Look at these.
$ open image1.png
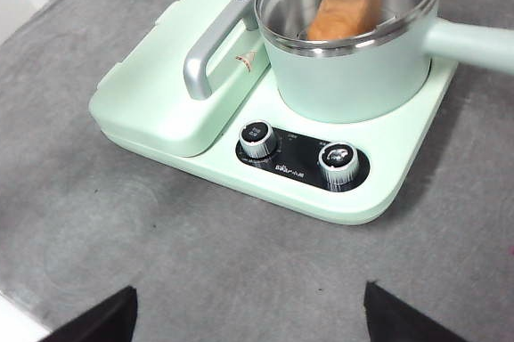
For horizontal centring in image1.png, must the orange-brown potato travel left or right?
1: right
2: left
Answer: 2
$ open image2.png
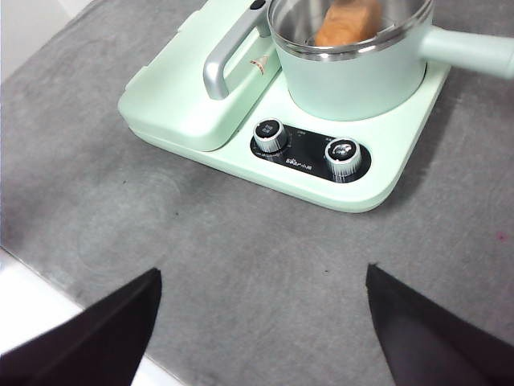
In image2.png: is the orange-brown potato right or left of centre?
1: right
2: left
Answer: 1
